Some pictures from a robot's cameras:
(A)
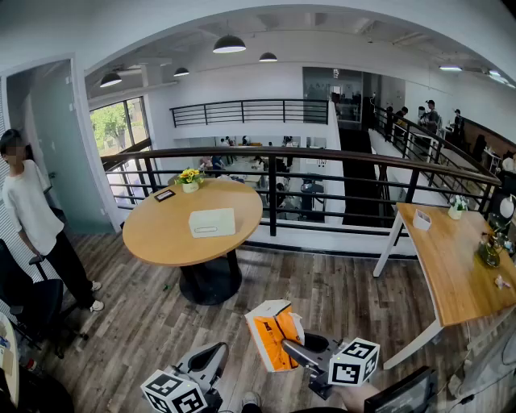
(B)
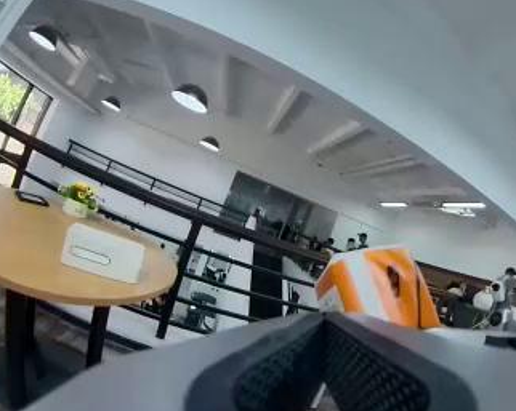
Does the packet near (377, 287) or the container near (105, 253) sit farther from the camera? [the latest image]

the container

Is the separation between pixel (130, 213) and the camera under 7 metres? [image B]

yes

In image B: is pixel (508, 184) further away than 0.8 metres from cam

yes

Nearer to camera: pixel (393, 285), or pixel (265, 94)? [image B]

pixel (393, 285)

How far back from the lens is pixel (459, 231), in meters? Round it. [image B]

4.4 metres

